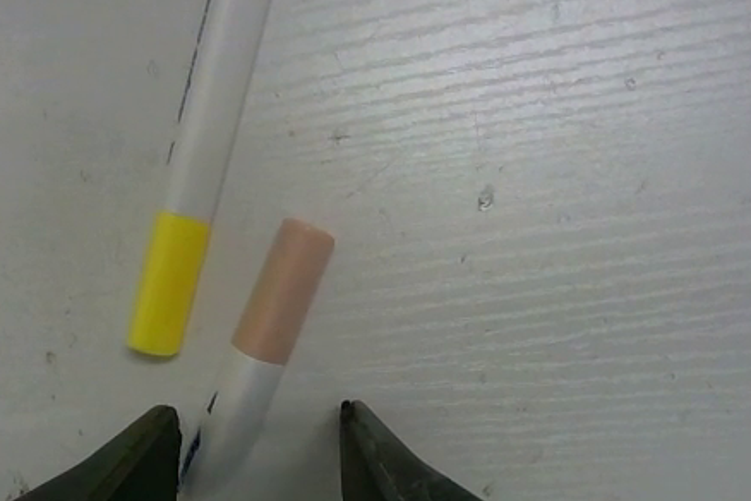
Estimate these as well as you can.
- Quick one: is the yellow cap located at (179, 244) leftward of the tool tip? (yes/no)
- yes
- Exercise: find the lateral displacement from the fingertips to the peach cap located at (300, 253).
- 0.9 centimeters right
- How far does the white pen located at (220, 445) sit from the gripper fingertips?
- 1.2 centimeters
- Can you tell how far the yellow cap located at (179, 244) is from the camera?
- 14.6 centimeters
